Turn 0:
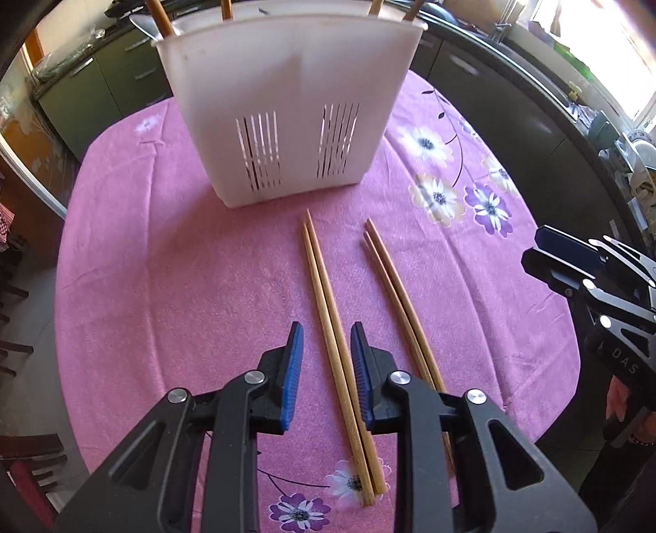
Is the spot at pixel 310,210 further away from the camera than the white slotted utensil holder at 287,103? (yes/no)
Yes
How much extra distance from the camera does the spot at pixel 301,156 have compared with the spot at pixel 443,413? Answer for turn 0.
It's 4.2 inches farther away.
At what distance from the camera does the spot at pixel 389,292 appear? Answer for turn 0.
7.6 inches, roughly.
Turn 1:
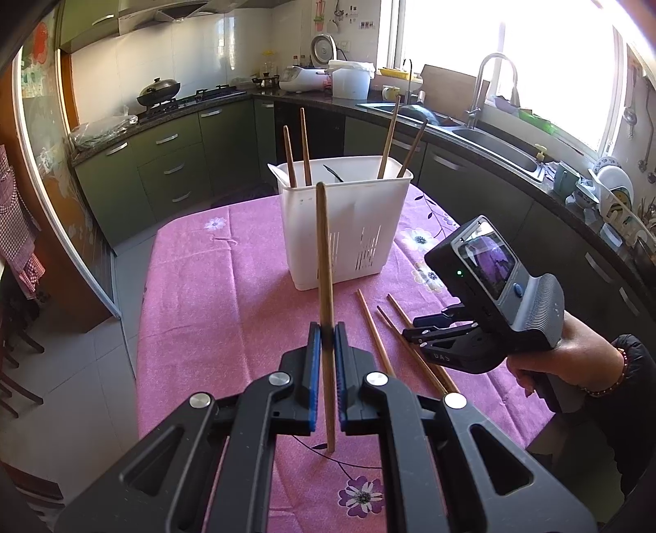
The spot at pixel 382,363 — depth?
Around 10.6 inches.
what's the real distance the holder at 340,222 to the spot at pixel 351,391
They're about 8.3 inches apart.
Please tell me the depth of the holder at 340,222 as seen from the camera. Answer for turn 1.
It's roughly 10.5 inches from the lens.
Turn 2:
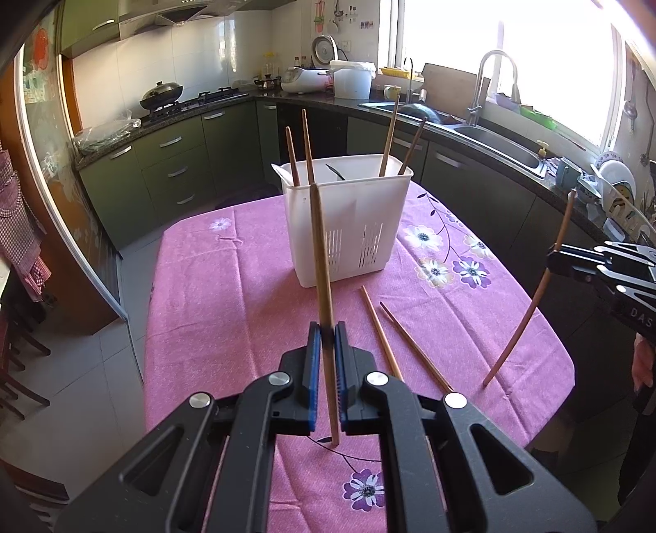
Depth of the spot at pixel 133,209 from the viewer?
It's about 50.5 inches away.
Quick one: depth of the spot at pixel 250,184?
It's about 72.5 inches away.
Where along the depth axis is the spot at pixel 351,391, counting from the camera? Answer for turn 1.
That's 3.0 inches.
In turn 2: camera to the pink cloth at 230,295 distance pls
Close to 13.2 inches.
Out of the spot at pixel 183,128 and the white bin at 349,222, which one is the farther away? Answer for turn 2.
The spot at pixel 183,128 is deeper.
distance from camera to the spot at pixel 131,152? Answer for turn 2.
That's 41.7 inches.
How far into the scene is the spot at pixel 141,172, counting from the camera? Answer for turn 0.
It's 8.5 inches away.
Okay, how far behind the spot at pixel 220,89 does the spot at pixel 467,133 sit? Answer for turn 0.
It's 7.5 inches farther away.
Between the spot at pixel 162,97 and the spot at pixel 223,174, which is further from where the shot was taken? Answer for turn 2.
The spot at pixel 223,174 is the farther one.
